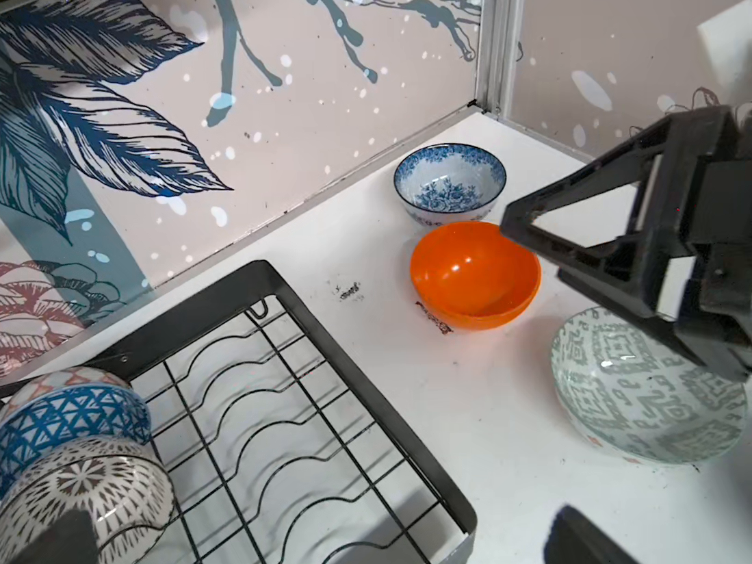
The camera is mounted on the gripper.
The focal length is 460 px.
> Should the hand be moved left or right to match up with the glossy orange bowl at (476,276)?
Right.
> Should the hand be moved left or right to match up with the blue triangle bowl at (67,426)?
Left.
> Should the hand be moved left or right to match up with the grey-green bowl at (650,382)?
Right.
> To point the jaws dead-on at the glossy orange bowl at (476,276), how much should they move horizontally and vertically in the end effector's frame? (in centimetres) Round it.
Right: 16 centimetres, down: 12 centimetres.
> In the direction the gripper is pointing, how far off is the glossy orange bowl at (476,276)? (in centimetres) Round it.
Around 33 centimetres.
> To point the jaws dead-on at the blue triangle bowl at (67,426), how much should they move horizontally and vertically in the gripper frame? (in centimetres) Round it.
Left: 18 centimetres, down: 16 centimetres.
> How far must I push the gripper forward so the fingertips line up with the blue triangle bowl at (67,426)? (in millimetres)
Around 183 millimetres.
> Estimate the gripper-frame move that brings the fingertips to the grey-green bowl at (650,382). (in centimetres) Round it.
Right: 27 centimetres, down: 16 centimetres, forward: 22 centimetres.
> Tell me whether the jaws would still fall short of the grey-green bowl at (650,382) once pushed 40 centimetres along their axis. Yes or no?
No.
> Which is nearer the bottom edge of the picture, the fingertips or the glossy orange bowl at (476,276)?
The fingertips.
